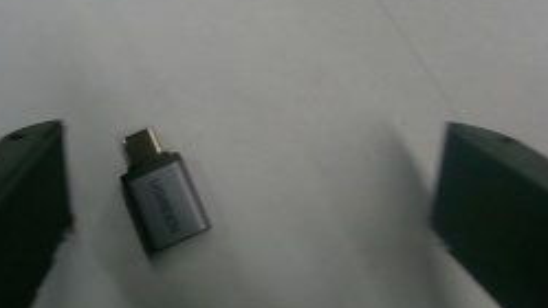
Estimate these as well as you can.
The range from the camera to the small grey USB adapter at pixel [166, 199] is 10 cm.
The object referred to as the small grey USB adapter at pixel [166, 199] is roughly 3 cm long.
